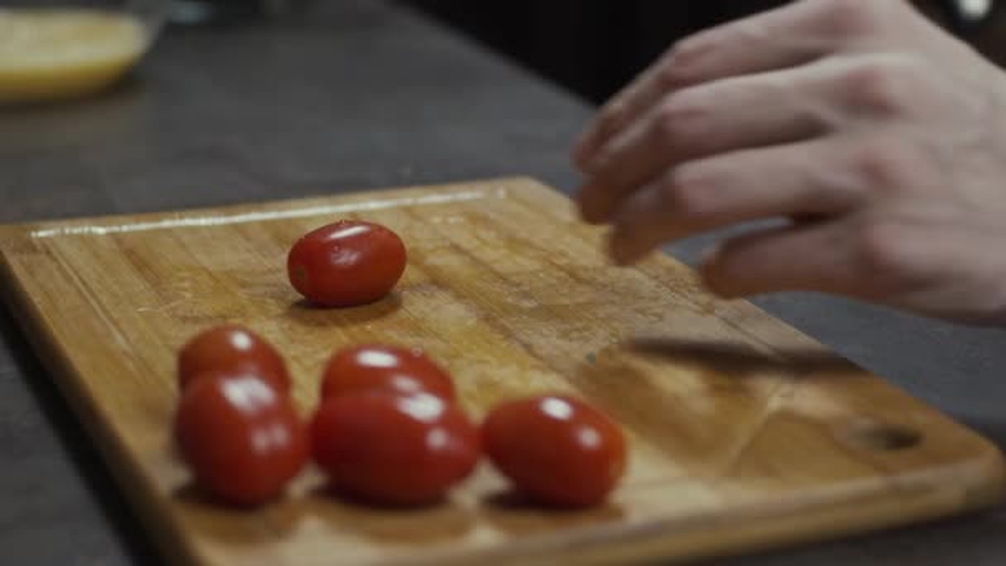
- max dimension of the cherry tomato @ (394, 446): 37 mm
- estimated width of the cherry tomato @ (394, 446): 24 mm
